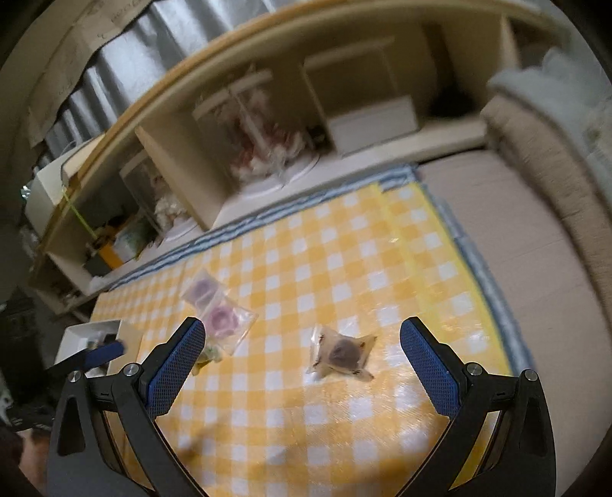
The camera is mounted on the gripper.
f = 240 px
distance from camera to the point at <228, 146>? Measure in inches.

Depth: 17.5 in.

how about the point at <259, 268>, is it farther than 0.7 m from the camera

nope

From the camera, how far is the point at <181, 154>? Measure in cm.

Around 37.9 cm.

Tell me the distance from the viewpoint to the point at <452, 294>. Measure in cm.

Roughly 17.9 cm.

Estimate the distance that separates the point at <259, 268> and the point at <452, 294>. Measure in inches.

Approximately 8.8 in.

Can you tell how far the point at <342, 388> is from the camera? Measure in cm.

Depth: 17.1 cm.

